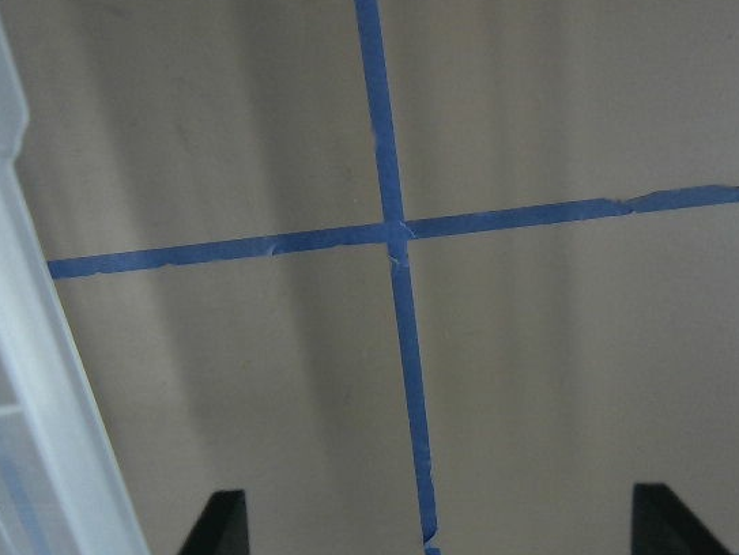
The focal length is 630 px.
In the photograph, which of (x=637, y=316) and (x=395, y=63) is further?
(x=637, y=316)

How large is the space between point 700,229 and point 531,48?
123 mm

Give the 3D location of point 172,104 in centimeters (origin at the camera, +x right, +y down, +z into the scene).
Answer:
(-8.9, -7.9, 28.9)

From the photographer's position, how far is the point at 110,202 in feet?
1.007

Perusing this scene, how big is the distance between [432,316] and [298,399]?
8.7 cm

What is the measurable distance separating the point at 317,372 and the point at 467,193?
124 millimetres

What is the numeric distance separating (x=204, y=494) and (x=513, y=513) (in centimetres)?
18.2

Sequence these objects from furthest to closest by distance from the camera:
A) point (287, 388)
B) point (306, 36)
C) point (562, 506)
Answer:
point (562, 506), point (287, 388), point (306, 36)

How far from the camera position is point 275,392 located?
34.6 cm

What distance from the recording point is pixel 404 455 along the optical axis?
36.0 cm

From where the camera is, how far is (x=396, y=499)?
373 mm

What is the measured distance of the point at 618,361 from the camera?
334 millimetres

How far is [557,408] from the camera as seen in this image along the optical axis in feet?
1.137

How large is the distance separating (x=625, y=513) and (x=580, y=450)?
0.184 ft

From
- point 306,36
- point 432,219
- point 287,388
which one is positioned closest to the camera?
point 306,36

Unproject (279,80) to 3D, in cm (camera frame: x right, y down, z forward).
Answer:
(-4.0, -8.8, 28.4)

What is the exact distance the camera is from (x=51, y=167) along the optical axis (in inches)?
11.86

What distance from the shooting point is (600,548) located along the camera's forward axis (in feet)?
1.261

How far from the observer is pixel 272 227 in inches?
12.21

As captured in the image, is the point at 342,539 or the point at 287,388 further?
the point at 342,539

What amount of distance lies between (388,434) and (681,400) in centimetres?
16.2

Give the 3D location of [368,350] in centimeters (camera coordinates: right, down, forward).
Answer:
(-0.1, 3.8, 33.5)
